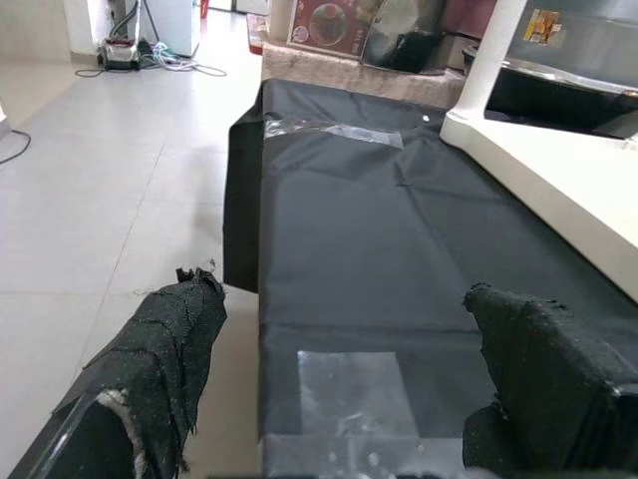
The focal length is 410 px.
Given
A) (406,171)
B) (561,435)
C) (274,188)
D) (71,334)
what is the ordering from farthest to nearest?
(71,334), (406,171), (274,188), (561,435)

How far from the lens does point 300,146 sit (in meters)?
0.47

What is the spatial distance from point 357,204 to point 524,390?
304 mm

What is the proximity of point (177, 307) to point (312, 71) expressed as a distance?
39.97 inches

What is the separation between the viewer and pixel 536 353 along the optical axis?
3.03 inches

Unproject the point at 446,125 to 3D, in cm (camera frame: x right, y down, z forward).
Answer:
(17.8, -16.5, 58.4)

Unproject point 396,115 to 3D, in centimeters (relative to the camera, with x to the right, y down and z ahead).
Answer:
(12.0, -20.4, 66.3)

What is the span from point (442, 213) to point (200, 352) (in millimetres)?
344

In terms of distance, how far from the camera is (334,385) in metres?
0.21

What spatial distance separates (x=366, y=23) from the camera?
3.209ft

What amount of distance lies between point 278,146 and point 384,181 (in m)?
0.12

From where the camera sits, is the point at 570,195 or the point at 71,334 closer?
the point at 570,195

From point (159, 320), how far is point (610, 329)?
329 mm

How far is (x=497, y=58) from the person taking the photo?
21.19 inches

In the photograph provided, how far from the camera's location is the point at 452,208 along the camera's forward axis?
0.41m

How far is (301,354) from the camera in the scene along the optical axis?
22.1 centimetres

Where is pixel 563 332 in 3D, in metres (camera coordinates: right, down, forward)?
(0.044, 0.017, 0.073)

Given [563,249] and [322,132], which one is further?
[322,132]

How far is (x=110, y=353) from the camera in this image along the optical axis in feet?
0.22

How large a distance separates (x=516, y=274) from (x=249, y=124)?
1.884ft

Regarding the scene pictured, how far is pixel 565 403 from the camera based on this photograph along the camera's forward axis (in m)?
0.07

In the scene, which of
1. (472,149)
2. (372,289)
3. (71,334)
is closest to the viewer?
(372,289)

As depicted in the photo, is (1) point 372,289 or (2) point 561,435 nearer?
(2) point 561,435
